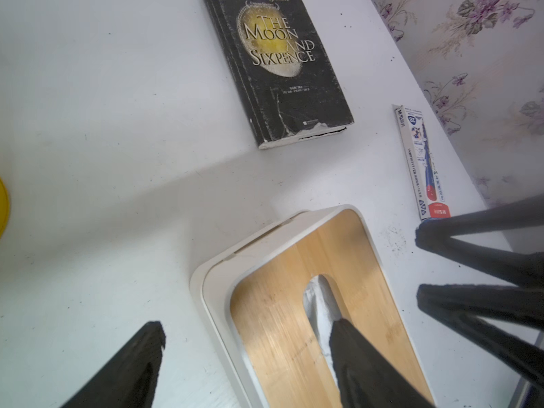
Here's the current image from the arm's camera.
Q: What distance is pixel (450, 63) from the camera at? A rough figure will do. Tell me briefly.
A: Depth: 517 millimeters.
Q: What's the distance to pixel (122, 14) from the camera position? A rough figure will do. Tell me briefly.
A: Roughly 236 millimeters.
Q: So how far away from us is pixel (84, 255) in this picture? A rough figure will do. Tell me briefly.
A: Close to 173 millimeters.
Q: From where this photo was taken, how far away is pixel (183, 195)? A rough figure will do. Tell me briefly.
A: Somewhere near 222 millimeters.
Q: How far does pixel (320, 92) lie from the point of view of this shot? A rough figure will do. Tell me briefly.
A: Looks like 317 millimeters.
